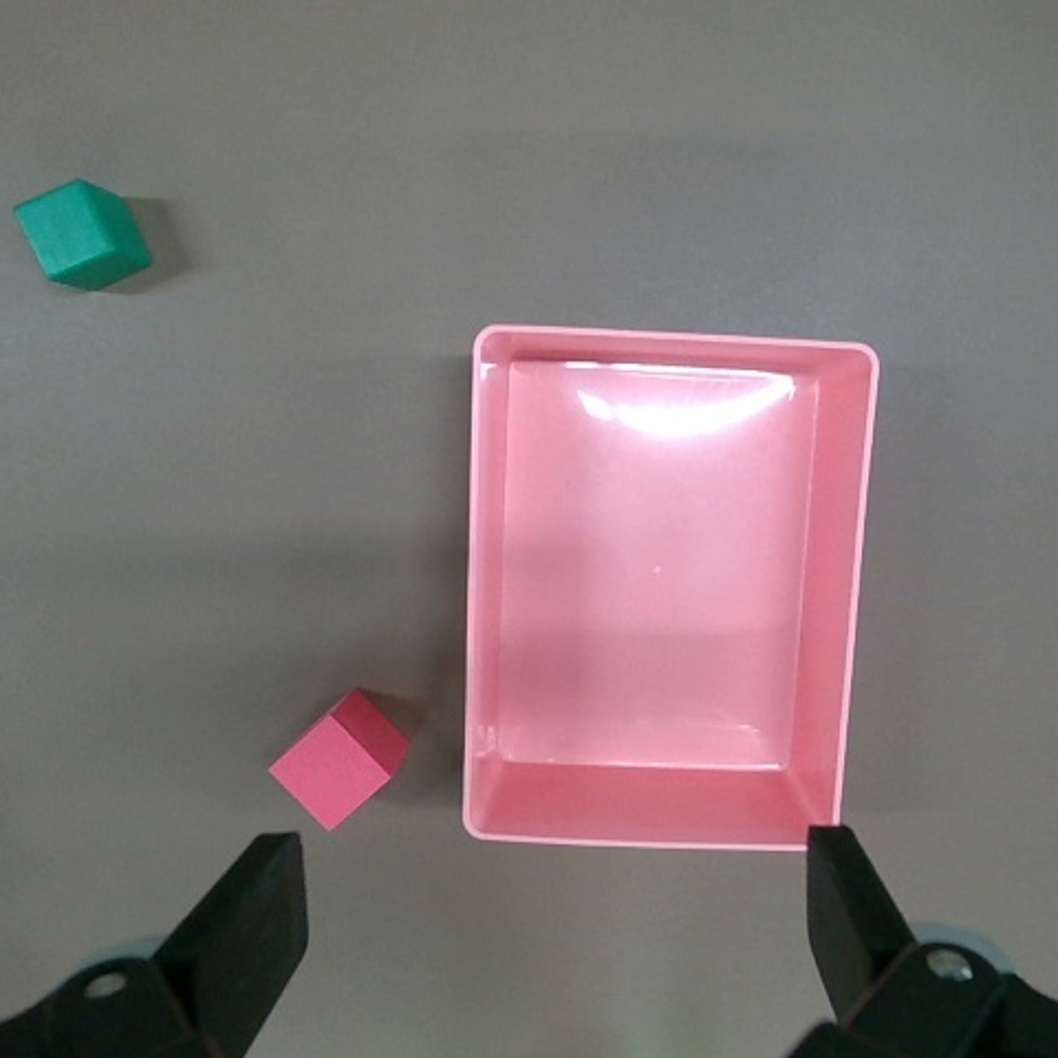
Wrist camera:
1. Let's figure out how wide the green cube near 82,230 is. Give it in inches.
Approximately 2.6 inches.
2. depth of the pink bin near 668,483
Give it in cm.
It's 61.0 centimetres away.
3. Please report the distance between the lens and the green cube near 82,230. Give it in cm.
It's roughly 53.3 centimetres from the lens.
